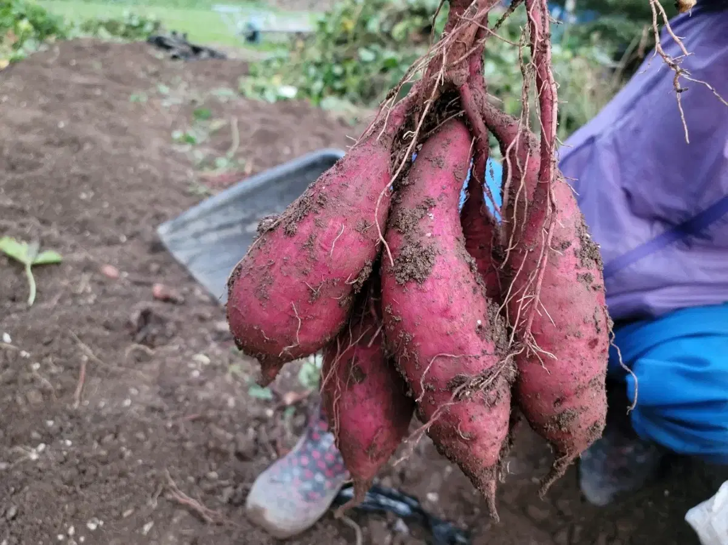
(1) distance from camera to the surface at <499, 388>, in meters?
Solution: 0.436
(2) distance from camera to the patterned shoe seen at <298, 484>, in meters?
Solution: 0.622
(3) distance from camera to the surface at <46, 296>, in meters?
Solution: 0.769
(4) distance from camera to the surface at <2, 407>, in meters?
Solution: 0.621
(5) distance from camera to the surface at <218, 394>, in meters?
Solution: 0.718
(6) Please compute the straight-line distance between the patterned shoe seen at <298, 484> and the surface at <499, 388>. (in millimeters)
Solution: 266
